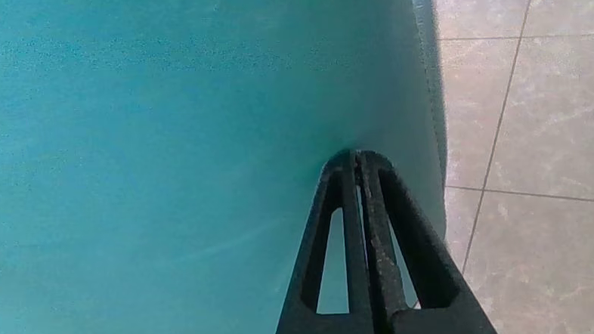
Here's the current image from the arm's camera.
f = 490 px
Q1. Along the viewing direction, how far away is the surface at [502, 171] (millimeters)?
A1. 994 mm

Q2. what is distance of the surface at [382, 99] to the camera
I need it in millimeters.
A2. 124 mm

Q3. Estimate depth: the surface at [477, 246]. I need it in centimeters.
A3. 87.8 cm

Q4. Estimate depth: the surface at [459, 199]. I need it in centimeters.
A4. 97.3 cm

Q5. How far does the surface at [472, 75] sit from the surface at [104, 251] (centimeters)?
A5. 127.3 cm

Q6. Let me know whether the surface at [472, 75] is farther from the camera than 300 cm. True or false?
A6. False

